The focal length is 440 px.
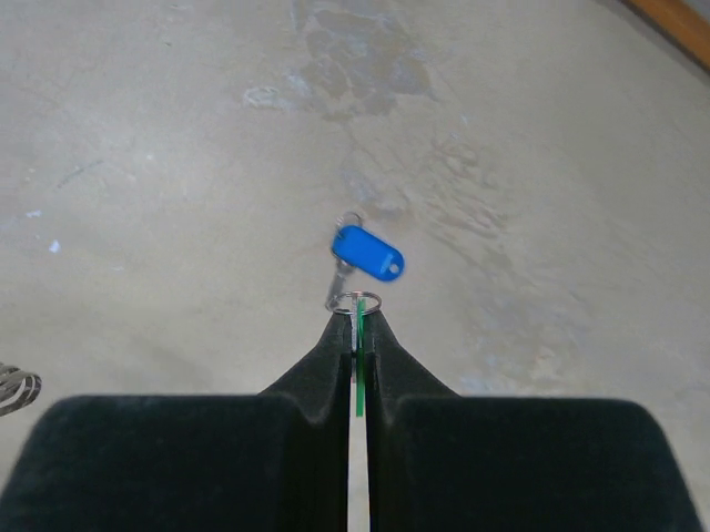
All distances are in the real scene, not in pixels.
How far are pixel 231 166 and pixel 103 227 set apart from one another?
8.3 cm

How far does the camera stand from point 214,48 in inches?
10.19

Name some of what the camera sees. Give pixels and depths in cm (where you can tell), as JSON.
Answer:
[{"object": "small wire ring", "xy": [359, 299]}, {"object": "green key", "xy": [358, 371], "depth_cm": 9.6}, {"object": "blue key", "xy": [368, 252], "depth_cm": 27.4}]

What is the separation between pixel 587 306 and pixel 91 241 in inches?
12.75

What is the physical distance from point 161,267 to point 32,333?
3.29 inches

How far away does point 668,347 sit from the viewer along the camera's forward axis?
313mm

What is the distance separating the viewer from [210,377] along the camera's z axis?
27.0cm

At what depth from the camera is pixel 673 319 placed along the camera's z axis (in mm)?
312

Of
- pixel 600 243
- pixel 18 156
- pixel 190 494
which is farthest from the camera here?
pixel 600 243

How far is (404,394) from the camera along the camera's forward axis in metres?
0.079

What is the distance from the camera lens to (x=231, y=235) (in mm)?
267

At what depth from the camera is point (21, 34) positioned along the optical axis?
245 mm

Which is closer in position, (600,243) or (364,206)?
(364,206)

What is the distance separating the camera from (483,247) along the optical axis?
28.9 centimetres

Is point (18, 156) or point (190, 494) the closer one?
point (190, 494)

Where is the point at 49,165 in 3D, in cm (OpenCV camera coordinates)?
(-18.2, -6.2, 25.1)

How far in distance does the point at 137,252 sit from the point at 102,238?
21mm

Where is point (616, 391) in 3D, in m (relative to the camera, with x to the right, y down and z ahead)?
(0.182, 0.086, 0.309)
